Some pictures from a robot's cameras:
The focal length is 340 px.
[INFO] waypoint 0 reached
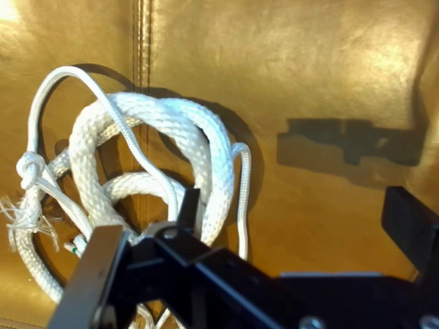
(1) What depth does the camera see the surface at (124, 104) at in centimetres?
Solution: Around 22.3 centimetres
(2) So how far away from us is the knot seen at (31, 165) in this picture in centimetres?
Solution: Around 25.1 centimetres
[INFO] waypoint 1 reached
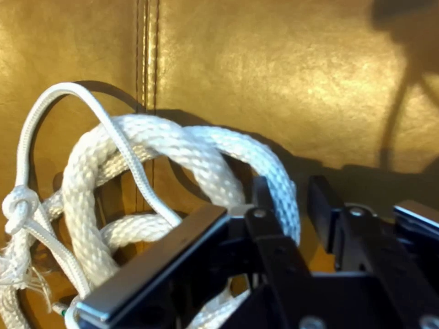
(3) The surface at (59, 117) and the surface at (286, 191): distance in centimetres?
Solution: Around 15.3 centimetres
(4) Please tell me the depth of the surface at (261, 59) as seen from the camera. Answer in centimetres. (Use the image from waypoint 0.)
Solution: Around 21.2 centimetres
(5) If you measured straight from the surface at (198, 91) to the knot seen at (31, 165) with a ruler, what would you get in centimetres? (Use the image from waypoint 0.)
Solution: Around 13.5 centimetres
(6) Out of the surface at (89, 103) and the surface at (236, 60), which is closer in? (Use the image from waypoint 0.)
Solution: The surface at (236, 60)
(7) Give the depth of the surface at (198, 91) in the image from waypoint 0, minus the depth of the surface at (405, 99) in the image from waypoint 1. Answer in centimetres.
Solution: 7.3 centimetres
